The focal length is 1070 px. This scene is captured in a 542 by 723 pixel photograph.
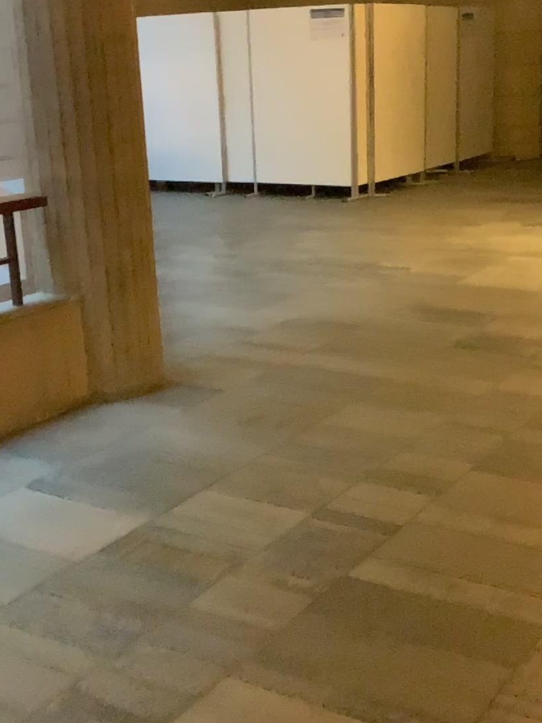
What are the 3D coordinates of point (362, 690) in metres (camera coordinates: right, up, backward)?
(0.22, -0.78, -2.54)

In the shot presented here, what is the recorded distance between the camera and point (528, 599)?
9.56 feet

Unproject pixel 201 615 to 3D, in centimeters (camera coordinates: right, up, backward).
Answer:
(-19, -69, -293)

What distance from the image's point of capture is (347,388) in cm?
476

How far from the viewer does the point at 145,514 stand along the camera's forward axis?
11.8 ft

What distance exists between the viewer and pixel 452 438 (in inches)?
163

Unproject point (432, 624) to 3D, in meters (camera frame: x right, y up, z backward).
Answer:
(0.42, -0.69, -2.81)

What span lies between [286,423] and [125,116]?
1507mm

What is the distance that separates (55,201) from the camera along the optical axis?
15.0 ft

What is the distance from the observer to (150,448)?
4186mm

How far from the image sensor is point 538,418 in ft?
14.1

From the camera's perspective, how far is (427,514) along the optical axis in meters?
3.49

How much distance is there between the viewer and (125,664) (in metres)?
2.69
